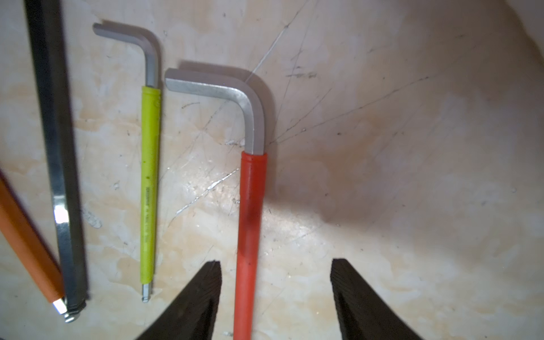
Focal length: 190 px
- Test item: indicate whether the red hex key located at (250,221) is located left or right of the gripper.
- Left.
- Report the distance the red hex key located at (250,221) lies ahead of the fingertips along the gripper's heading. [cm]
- Around 2.3 centimetres.
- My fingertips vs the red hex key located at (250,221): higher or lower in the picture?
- Lower.
